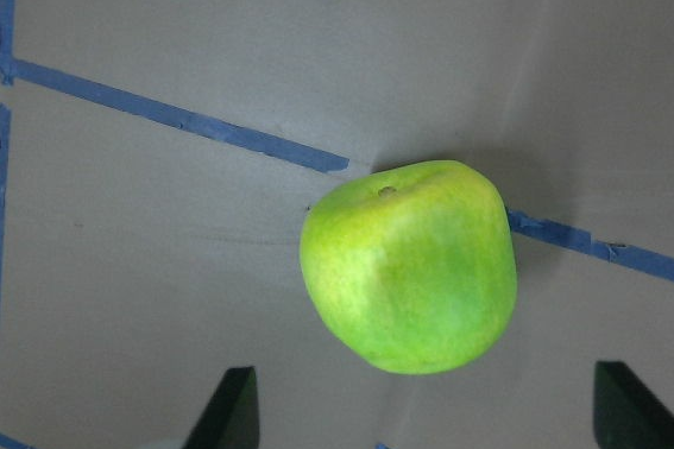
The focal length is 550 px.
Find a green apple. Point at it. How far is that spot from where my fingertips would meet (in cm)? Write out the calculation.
Where the fingertips would meet: pixel (422, 377), depth ≈ 16.0 cm
Green apple: pixel (409, 270), depth ≈ 18.2 cm
Ahead = object depth - fingertip depth = 18.2 - 16.0 = 2.2 cm
Right of the fingertips ≈ -0.3 cm
Down from the fingertips ≈ -2.7 cm
Total distance = sqrt(ahead^2 + right^2 + down^2) = sqrt(2.2^2 + (-0.3)^2 + (-2.7)^2) = 3.5 cm
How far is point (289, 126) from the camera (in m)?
0.252
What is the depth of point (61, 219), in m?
0.292
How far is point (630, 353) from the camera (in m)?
0.243
